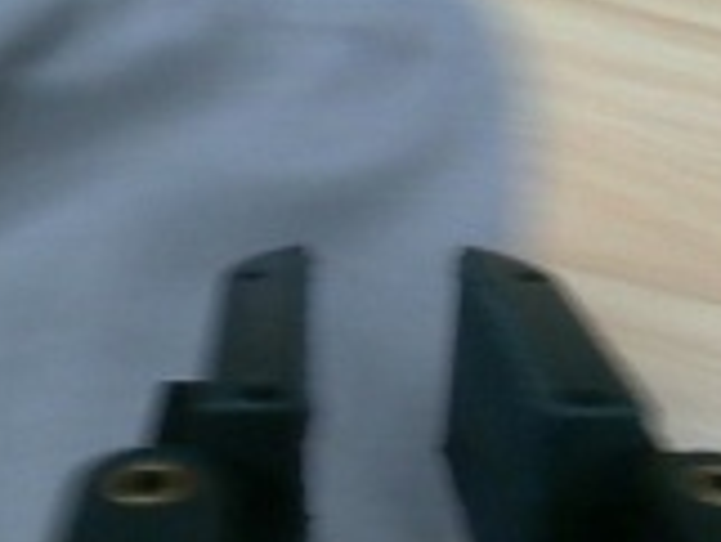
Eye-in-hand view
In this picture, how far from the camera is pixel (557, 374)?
About 7.9 cm.
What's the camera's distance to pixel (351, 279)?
Close to 14.2 cm.
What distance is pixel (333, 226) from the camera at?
It's about 14.9 cm away.
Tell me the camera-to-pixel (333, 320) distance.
13.7 cm from the camera.
